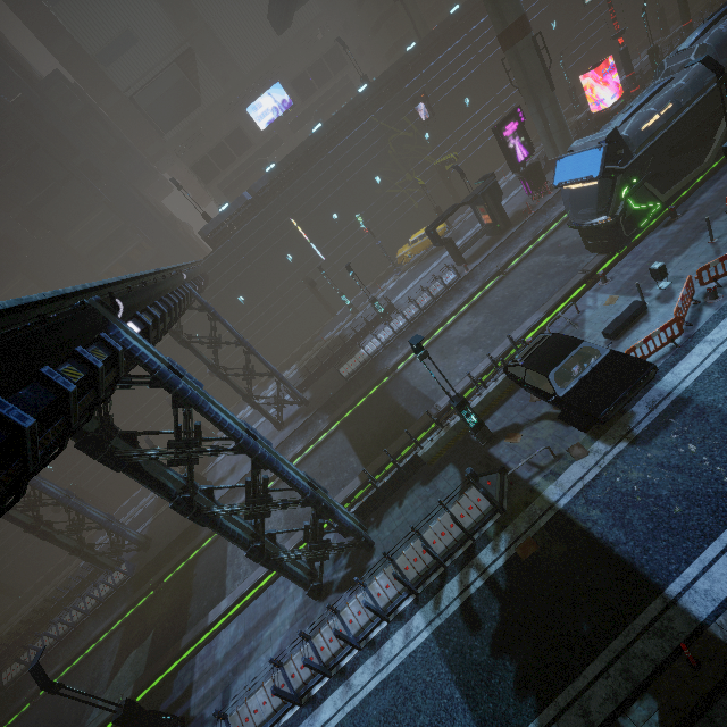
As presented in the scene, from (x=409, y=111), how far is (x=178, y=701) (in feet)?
146

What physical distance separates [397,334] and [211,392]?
2164cm

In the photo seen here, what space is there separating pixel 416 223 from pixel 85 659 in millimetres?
43344

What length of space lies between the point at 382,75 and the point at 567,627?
42.3 metres

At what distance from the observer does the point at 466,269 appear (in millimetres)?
25672

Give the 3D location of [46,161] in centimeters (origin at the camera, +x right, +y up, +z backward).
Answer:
(-3237, 2056, -3706)

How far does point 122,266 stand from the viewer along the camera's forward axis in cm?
4316

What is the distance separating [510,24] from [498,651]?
3232cm

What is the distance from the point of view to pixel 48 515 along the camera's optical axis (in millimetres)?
35344

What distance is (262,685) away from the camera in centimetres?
1147

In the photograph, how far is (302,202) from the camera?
3441cm

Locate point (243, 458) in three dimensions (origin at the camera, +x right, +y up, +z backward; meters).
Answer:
(-8.78, -6.95, -26.62)

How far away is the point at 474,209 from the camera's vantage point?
1056 inches

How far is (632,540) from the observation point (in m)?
8.91

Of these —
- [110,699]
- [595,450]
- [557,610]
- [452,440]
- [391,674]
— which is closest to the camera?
[557,610]

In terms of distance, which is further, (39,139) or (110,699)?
(39,139)

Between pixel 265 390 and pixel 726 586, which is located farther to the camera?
pixel 265 390

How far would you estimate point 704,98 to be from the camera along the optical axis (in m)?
15.5

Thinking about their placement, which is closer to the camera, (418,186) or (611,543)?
(611,543)

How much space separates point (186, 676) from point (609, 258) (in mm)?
26805

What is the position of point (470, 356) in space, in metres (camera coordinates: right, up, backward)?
(5.98, 0.41, -20.23)

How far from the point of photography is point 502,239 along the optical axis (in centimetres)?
2591

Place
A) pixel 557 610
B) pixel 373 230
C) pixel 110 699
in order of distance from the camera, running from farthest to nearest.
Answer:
pixel 373 230 → pixel 110 699 → pixel 557 610
